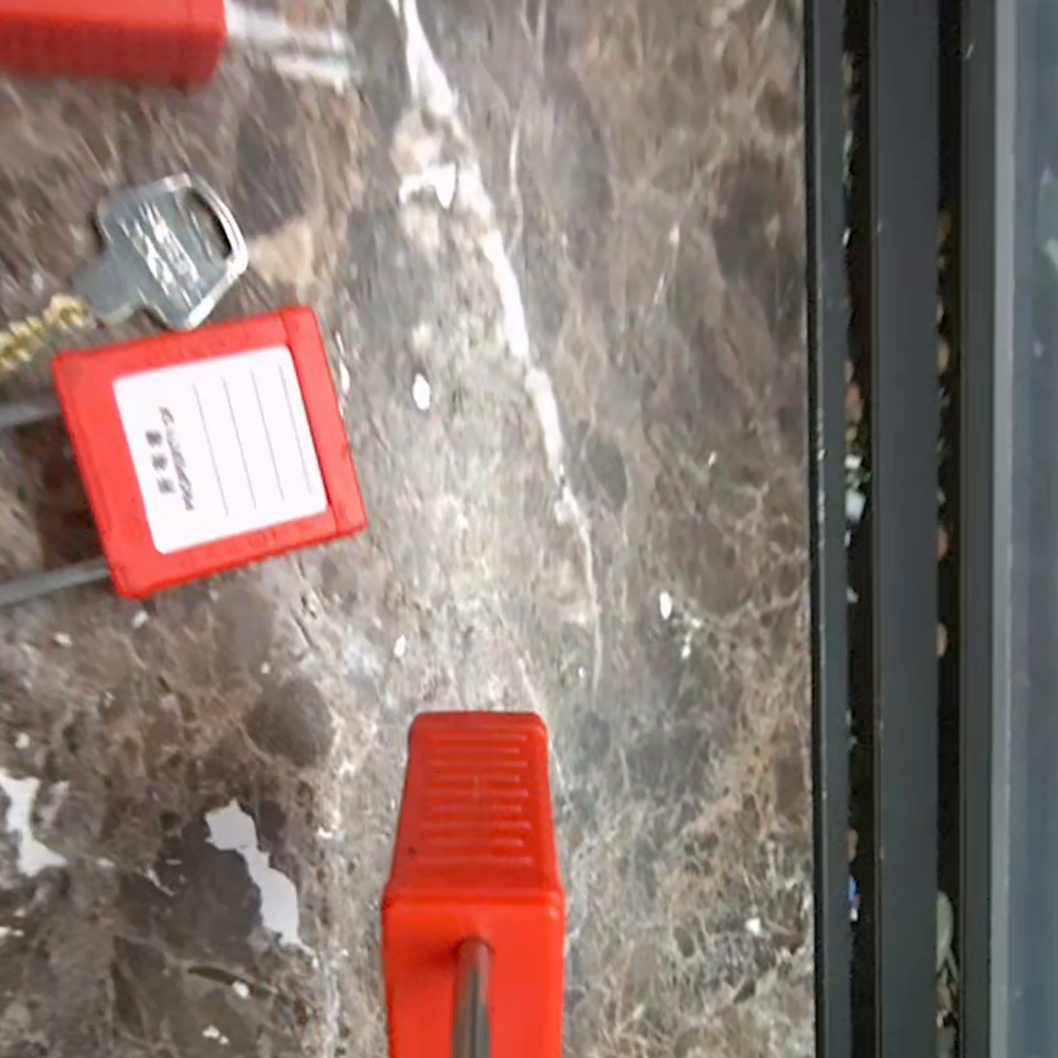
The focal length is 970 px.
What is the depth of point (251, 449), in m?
0.17
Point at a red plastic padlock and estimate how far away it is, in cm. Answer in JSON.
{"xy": [474, 917], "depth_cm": 10.3}
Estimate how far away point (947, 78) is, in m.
0.25
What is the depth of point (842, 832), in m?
0.25
